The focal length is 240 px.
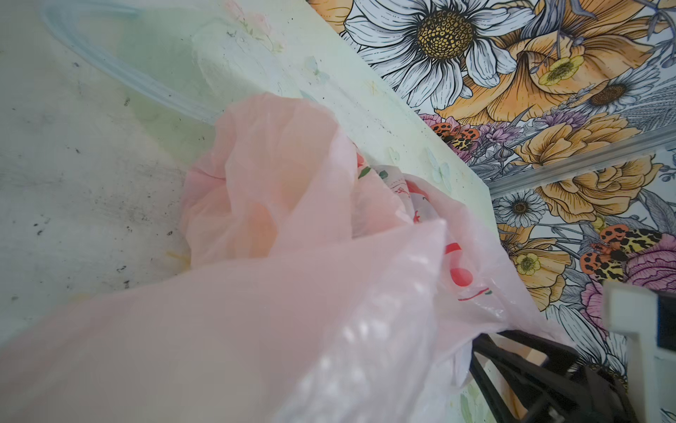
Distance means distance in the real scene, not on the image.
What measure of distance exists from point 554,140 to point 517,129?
0.118 m

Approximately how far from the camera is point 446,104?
559 millimetres

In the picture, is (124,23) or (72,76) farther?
(124,23)

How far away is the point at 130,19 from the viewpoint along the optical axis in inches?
8.45

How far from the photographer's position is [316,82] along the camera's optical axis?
0.361m

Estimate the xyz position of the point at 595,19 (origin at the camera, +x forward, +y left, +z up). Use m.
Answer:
(0.394, -0.443, 0.285)

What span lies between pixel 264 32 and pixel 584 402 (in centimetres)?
44.8

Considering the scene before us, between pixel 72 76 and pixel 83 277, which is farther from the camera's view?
pixel 72 76

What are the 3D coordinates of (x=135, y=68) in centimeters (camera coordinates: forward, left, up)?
(20.6, 16.9, 10.9)

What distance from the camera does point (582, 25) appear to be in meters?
0.403

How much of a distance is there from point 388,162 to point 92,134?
1.242 feet

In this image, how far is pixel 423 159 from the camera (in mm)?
527

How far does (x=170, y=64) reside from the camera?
0.227 metres

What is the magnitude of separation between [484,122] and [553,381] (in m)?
0.579

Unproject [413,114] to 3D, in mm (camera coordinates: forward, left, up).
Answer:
(560, -197, 197)

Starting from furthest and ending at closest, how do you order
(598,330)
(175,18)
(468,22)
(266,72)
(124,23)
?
(598,330) > (468,22) > (266,72) > (175,18) > (124,23)

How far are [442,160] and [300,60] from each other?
42.0cm

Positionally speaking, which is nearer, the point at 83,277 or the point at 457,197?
the point at 83,277

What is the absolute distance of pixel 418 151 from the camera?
523 mm

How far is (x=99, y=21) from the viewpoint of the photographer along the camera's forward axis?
0.199 metres

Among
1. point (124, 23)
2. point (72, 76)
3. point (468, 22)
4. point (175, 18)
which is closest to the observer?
point (72, 76)

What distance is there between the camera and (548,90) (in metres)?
0.508

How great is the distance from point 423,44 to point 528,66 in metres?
0.219
